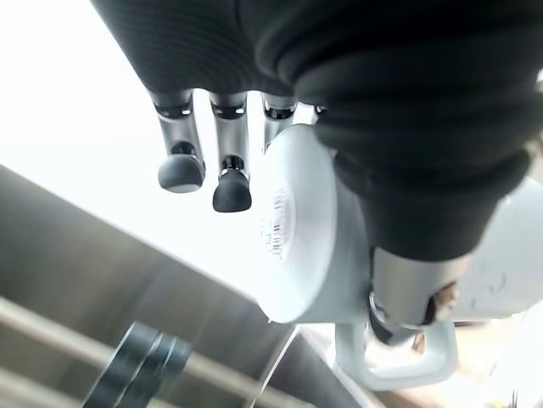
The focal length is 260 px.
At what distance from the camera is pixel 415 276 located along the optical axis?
0.07 meters

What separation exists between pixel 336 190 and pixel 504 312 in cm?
10.3

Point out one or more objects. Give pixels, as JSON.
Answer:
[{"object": "handle", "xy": [399, 358]}]

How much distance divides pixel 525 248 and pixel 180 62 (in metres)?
0.15

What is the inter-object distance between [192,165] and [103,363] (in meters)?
0.24

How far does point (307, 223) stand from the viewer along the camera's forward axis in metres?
0.09

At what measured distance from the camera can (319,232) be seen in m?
0.09

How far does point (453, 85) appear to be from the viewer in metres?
0.04

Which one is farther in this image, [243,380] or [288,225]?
[243,380]

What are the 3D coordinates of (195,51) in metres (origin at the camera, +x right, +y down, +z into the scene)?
(-0.022, -0.045, 0.071)

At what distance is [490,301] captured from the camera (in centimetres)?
11.1

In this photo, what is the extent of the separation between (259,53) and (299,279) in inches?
2.79

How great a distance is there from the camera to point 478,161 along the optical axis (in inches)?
1.95

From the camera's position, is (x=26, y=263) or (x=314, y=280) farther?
(x=26, y=263)

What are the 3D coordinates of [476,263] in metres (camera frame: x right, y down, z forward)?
(0.079, 0.018, 0.105)

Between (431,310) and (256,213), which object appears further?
(256,213)

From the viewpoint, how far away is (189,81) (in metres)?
0.09

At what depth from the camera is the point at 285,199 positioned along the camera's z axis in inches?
4.14
